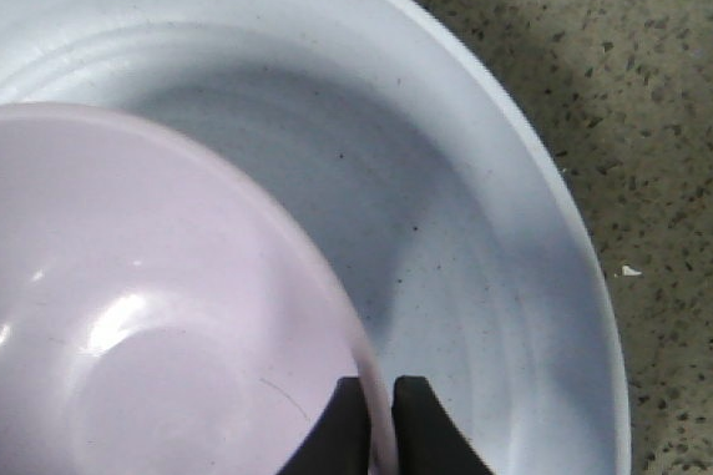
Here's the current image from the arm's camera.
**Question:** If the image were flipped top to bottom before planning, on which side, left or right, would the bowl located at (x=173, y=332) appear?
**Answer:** left

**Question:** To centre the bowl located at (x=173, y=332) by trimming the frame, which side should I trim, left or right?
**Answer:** right

